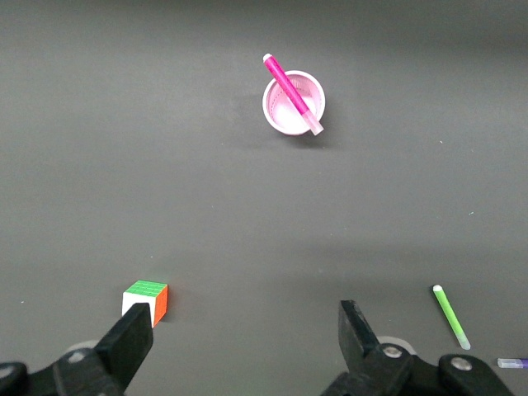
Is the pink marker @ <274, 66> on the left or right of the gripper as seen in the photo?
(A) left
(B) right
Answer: B
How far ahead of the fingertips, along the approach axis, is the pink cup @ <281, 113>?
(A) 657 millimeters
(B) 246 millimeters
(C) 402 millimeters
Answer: C
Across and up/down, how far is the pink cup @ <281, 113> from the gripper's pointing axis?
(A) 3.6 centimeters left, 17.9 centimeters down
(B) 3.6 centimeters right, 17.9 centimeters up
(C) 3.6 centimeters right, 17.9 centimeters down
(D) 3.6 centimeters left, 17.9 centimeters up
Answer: B
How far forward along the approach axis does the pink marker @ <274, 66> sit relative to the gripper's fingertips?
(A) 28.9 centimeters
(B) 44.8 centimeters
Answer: A
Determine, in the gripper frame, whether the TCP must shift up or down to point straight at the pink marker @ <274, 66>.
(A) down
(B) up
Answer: B
